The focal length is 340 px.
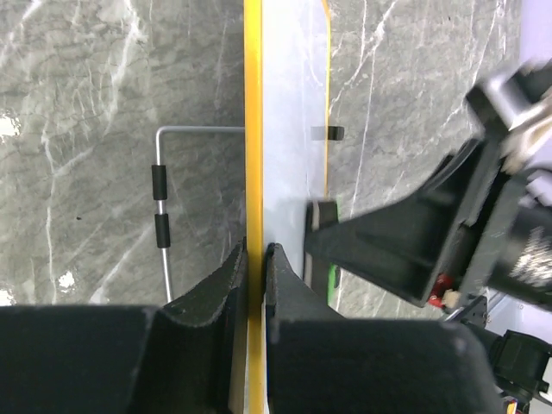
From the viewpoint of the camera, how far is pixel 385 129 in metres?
0.399

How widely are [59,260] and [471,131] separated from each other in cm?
55.7

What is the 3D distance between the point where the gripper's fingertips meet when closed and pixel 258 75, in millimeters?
72

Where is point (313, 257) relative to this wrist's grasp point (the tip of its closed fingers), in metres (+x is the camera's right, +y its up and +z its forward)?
(0.032, -0.015, 0.080)

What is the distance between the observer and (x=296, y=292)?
89 millimetres

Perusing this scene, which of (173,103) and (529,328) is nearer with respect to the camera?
(173,103)

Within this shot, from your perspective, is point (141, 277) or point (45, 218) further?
point (141, 277)

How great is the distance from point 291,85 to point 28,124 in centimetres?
16.7

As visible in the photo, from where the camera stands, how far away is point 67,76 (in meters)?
0.215

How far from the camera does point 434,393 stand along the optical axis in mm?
29

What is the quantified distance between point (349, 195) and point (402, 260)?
7.01 inches

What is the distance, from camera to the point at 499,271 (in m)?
0.192

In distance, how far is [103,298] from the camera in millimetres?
248

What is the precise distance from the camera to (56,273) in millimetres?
228

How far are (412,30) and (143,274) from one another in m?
0.402

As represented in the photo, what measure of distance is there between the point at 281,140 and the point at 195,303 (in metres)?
0.089

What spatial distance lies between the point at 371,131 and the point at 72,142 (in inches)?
11.74

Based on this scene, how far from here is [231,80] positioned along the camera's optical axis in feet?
0.918

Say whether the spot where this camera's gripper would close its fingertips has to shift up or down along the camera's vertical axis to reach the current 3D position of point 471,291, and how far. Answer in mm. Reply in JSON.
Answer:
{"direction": "down", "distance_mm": 28}

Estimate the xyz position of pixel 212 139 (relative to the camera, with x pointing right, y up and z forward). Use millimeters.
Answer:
(-51, 58, 278)

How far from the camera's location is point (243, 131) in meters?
0.292

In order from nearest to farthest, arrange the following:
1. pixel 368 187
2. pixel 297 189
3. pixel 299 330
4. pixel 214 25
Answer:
pixel 299 330, pixel 297 189, pixel 214 25, pixel 368 187

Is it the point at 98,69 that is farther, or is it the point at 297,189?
the point at 98,69

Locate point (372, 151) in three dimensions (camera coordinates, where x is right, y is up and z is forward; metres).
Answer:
(0.113, 0.067, 0.392)

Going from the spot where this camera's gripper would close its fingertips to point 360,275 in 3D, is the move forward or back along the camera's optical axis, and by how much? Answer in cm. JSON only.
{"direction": "forward", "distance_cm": 6.8}

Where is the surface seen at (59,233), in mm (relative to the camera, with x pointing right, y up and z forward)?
(-145, -16, 226)

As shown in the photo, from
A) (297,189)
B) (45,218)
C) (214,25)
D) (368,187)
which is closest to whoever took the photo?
(297,189)
